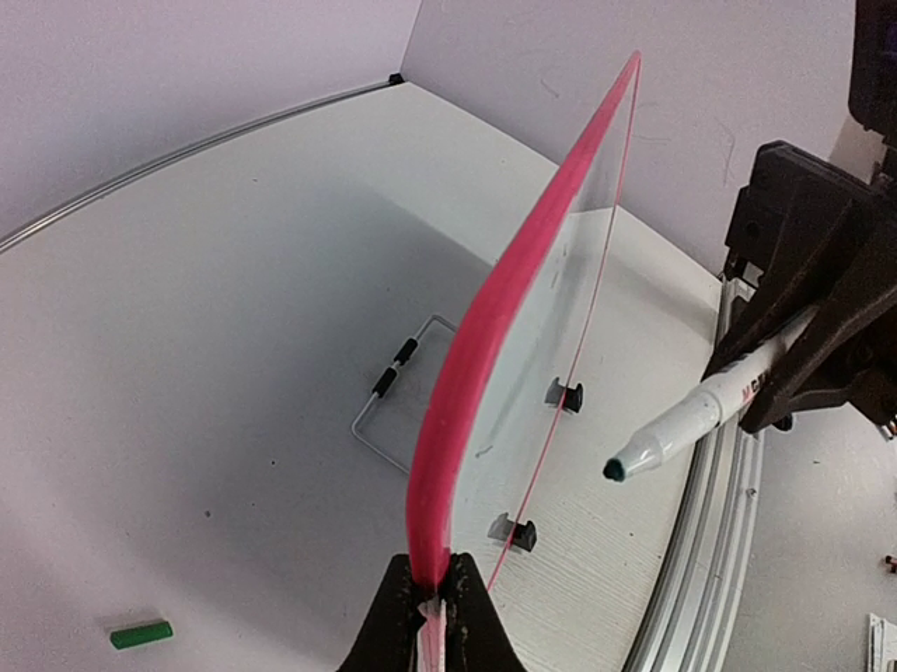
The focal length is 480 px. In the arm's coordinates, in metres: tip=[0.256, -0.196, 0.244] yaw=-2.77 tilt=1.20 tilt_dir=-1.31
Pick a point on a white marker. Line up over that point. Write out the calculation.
White marker: pixel (730, 388)
Going straight down, the gripper lands at: (337, 641)
Offset right in the image ≈ 0.053 m
Offset up in the image ≈ 0.026 m
Image right, in the arm's axes = (cos(yaw), sin(yaw)) = (cos(-2.77), sin(-2.77)) = (-0.932, -0.363)
Image up, in the arm's axes = (-sin(yaw), cos(yaw)) = (0.363, -0.932)
Move = offset right × image right + offset up × image up = 0.053 × (-0.932, -0.363) + 0.026 × (0.363, -0.932) = (-0.040, -0.043) m
Goal = tip + move = (0.256, -0.196) + (-0.040, -0.043) = (0.216, -0.239) m
Length of the move = √((-0.040)² + (-0.043)²) = 0.059 m
Already lined up (within 0.02 m)? 0.059 ≥ 0.02, so no
